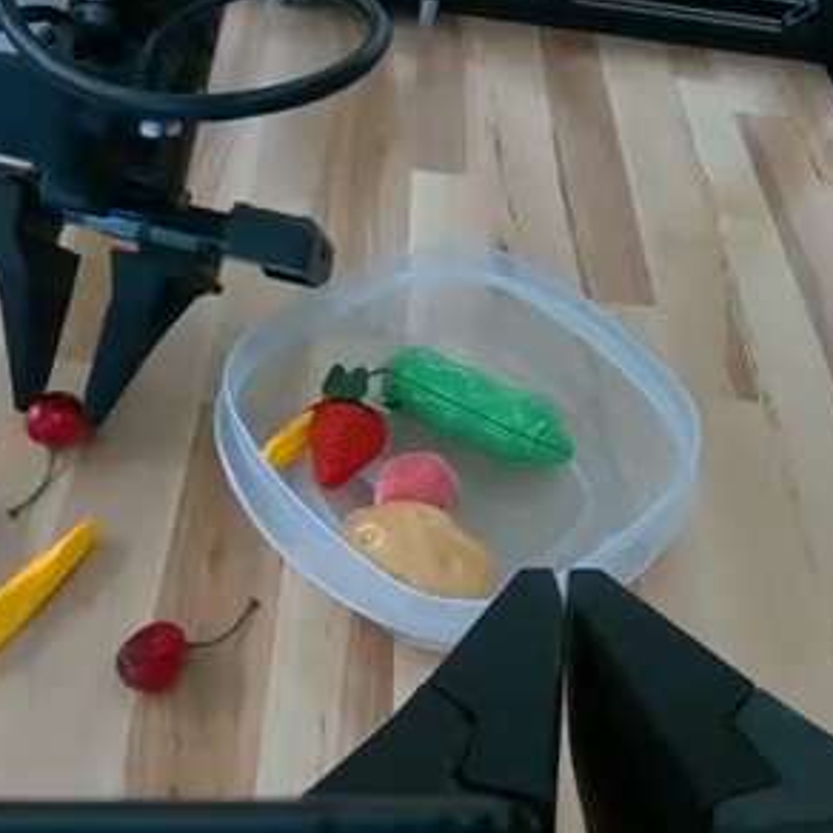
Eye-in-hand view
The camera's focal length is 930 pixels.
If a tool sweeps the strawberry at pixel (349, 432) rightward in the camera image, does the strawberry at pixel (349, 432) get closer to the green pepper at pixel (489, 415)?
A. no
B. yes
B.
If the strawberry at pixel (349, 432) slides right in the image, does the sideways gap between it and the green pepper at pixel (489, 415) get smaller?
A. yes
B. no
A.
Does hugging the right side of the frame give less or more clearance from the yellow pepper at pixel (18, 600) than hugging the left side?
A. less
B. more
B.
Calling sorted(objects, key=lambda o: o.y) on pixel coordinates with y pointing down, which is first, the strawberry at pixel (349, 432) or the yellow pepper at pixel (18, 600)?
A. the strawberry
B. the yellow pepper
A.
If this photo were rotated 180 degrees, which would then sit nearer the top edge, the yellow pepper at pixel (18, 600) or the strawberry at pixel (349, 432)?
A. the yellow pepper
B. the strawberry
A.
